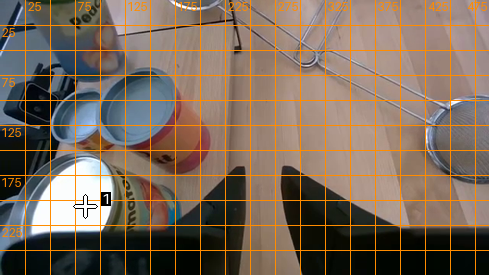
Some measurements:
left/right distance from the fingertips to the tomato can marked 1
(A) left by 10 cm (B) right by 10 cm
(A)
